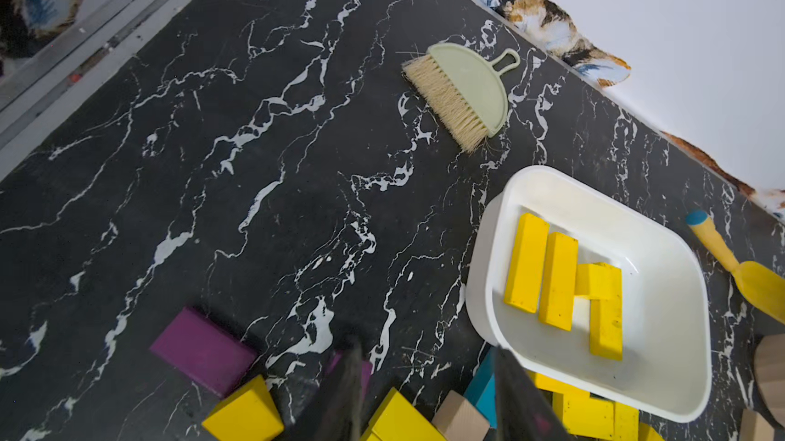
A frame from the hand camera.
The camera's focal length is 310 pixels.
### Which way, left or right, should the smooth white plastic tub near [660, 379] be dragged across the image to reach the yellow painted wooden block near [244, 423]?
left

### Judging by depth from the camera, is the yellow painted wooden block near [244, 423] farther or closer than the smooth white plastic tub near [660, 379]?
closer

